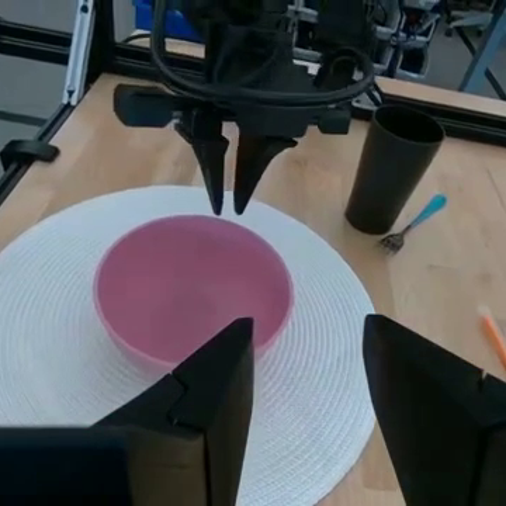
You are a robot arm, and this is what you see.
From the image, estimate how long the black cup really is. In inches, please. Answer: Around 5.6 inches.
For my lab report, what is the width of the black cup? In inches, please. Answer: Around 2.6 inches.
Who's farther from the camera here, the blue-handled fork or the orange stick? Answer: The blue-handled fork.
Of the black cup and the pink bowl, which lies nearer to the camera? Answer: The pink bowl.
